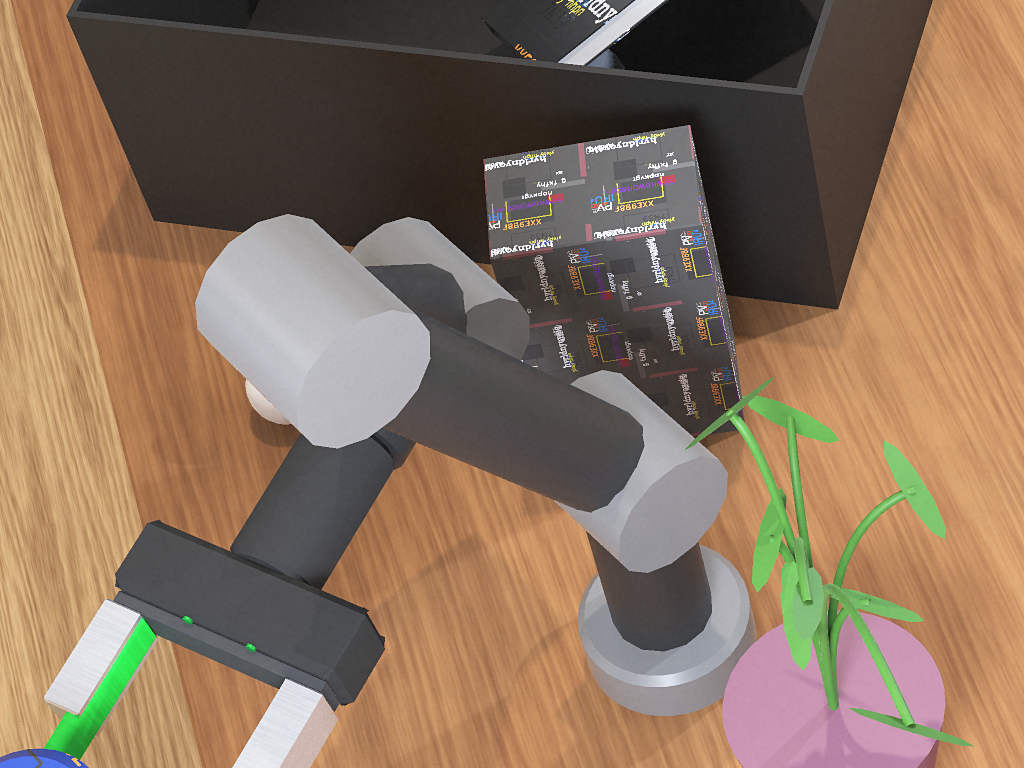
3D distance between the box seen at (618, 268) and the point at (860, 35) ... 0.21 m
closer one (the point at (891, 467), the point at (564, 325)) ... the point at (891, 467)
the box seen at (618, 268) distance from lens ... 1.52 m
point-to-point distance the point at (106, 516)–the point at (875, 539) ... 1.39 m
